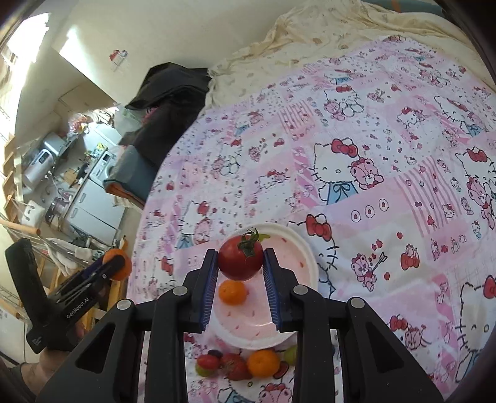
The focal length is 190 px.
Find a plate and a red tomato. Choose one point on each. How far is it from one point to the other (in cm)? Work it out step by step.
Plate: pixel (247, 326), depth ≈ 24.8 cm
Red tomato: pixel (241, 254), depth ≈ 11.2 cm
Difference across the image ≈ 15.4 cm
Depth difference = 24.8 − 11.2 = 13.6 cm
Straight-line distance = √(difference across the image² + depth difference²) = √(15.4² + 13.6²) = 20.5 cm
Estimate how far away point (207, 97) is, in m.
0.878
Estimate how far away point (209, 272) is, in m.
0.093
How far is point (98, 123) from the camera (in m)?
2.205
